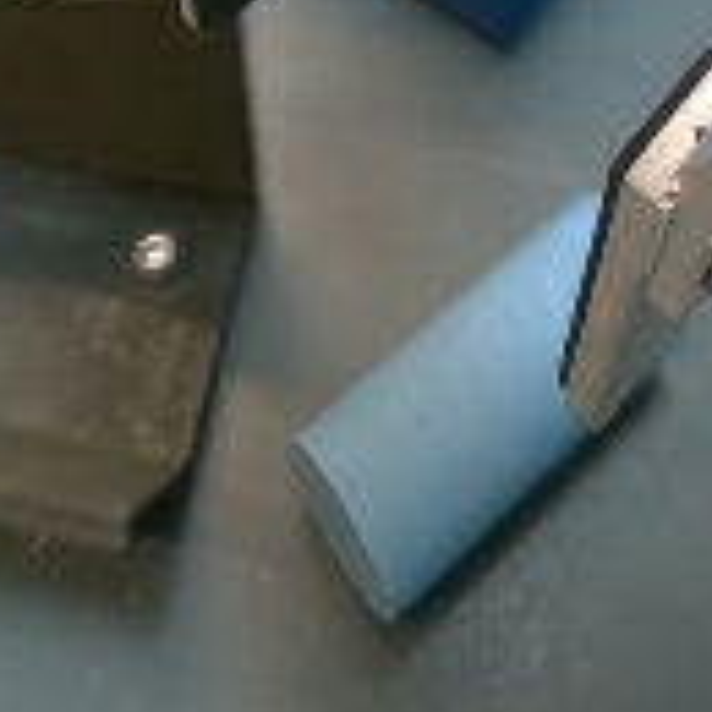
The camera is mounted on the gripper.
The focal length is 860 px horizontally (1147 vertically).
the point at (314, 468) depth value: 20 cm
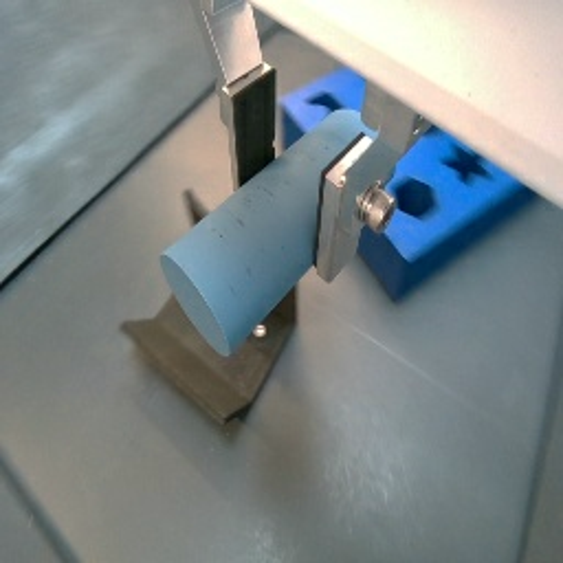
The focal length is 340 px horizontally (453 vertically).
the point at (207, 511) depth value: 26 cm
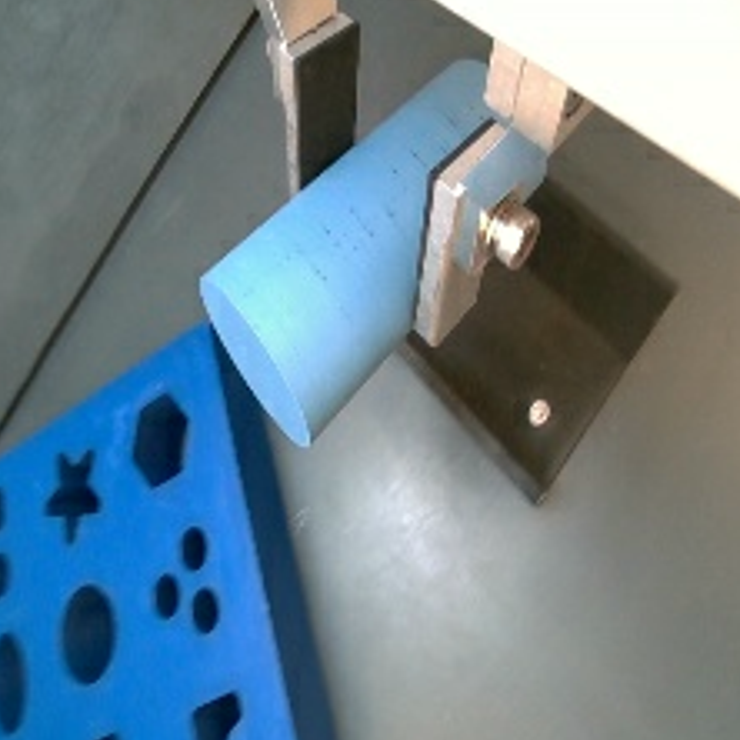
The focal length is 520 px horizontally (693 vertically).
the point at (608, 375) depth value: 29 cm
